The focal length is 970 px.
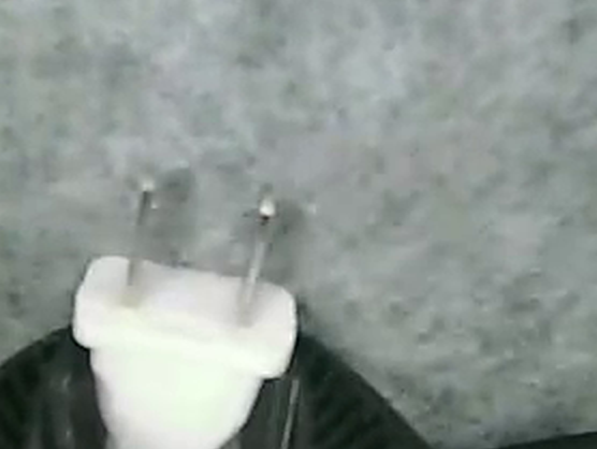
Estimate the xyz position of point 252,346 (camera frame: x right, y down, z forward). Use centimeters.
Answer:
(-0.6, 1.5, 11.9)

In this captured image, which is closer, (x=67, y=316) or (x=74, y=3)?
(x=74, y=3)

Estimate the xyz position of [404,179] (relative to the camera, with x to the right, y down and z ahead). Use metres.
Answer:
(0.013, -0.005, 0.118)

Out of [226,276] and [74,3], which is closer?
[74,3]

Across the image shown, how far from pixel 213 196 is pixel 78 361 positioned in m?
0.03

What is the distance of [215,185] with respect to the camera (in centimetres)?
11.9

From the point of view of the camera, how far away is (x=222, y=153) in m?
0.12

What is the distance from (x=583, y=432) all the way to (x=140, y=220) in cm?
6.8

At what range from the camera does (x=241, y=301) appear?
12.3cm

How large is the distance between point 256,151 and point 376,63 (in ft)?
0.06

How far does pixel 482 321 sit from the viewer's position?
0.425 ft

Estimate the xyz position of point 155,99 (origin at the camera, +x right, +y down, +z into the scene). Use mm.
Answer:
(-17, -15, 112)

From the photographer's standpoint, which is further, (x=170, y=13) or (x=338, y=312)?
(x=338, y=312)

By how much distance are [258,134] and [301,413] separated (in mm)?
33

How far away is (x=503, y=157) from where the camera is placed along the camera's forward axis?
0.12 meters

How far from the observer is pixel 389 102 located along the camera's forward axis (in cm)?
11.3

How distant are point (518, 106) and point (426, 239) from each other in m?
0.02

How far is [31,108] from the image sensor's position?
0.11 meters

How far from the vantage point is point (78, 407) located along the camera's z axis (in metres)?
0.12

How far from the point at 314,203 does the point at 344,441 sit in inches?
1.15

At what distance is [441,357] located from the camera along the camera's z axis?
133mm
